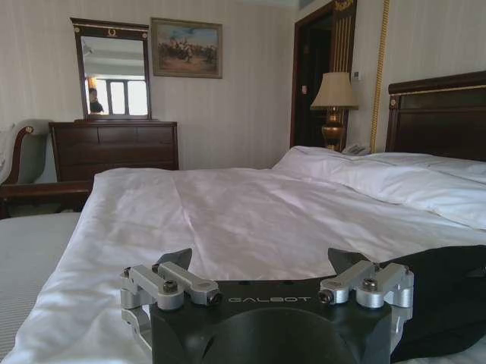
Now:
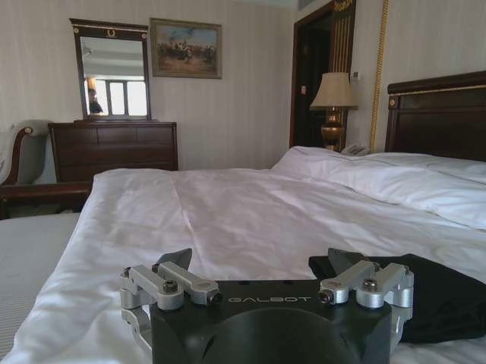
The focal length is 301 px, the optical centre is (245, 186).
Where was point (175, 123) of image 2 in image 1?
[175, 123]
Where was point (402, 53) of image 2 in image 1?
[402, 53]
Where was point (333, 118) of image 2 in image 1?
[334, 118]
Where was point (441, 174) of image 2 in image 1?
[442, 174]
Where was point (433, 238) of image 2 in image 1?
[434, 238]
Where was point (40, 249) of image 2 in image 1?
[41, 249]
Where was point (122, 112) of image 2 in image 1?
[123, 112]
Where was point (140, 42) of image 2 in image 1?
[140, 42]
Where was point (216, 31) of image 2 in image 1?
[216, 31]
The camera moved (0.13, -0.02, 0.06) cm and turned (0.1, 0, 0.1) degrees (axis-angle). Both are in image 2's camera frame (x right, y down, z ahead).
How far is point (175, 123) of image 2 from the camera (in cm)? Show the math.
Match in image 1: (175, 123)
Lens distortion: small
Without the rotation = (175, 123) rotated by (-0.1, 0, -0.1) degrees = (175, 124)
Disparity in y = 124 - 123 = 1 px, too small to triangulate
Estimated depth ≈ 309.6 cm
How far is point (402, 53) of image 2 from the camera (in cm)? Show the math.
Match in image 1: (402, 53)
Lens distortion: small
Without the rotation = (402, 53) rotated by (-0.1, 0, -0.1) degrees = (402, 53)
Disparity in x = 402 - 402 = 0 px, too small to triangulate
Estimated depth ≈ 229.0 cm
